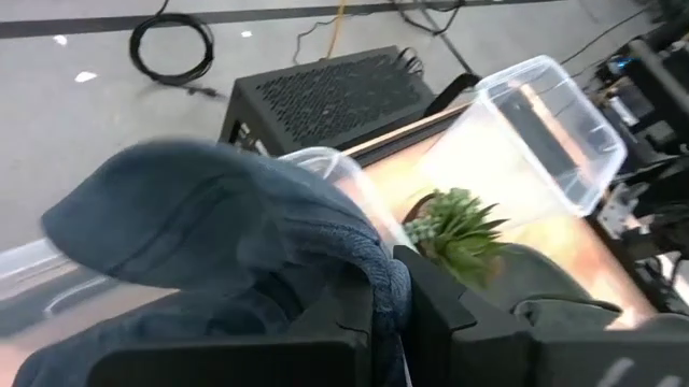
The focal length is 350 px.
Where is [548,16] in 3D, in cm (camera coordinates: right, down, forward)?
(230.1, -207.0, 395.4)

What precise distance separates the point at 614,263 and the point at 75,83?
1.63 meters

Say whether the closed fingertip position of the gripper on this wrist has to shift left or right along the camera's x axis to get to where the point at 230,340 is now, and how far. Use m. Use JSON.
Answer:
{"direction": "left", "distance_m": 0.022}

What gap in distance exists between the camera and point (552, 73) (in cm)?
53.8

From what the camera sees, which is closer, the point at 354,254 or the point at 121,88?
the point at 354,254

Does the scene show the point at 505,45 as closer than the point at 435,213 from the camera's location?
No

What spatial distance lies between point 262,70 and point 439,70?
1330mm

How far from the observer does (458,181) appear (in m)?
0.46

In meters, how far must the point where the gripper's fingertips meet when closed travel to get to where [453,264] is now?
0.25

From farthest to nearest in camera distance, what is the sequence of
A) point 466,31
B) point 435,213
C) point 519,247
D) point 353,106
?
point 466,31 > point 353,106 > point 519,247 > point 435,213

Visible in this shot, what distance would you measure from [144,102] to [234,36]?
0.59m

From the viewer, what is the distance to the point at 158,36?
1.40 meters

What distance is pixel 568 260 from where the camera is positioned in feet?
1.91

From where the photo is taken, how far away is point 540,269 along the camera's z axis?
0.45m

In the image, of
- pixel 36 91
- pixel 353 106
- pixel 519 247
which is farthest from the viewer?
pixel 36 91

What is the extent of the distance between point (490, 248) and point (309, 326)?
0.32m

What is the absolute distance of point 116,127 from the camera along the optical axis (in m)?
1.20

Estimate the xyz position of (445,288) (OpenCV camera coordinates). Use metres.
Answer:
(0.021, 0.019, 0.074)

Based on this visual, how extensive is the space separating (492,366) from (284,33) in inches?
79.29

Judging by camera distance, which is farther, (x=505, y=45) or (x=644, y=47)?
(x=505, y=45)

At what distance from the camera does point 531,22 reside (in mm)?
3623

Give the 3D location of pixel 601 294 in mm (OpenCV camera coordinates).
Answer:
(426, 163, 580)

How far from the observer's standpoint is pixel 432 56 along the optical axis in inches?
96.26

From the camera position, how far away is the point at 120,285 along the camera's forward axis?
0.920 ft

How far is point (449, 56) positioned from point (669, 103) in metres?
1.86

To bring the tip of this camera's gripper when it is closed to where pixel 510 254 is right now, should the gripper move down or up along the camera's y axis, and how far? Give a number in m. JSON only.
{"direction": "down", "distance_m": 0.055}

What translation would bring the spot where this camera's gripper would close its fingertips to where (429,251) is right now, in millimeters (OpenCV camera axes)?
(72, 35, 244)
